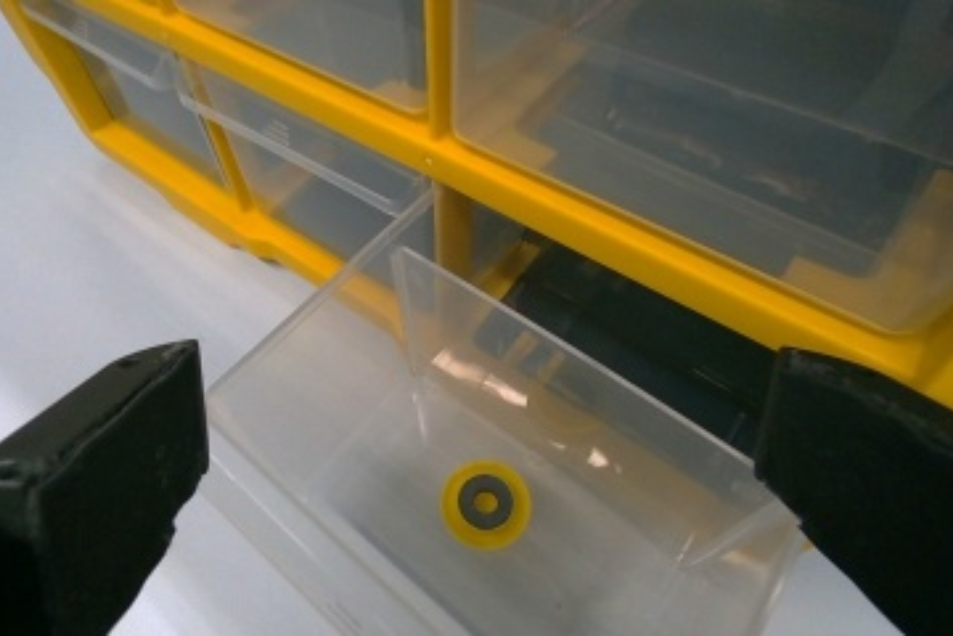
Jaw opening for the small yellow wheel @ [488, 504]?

28 mm

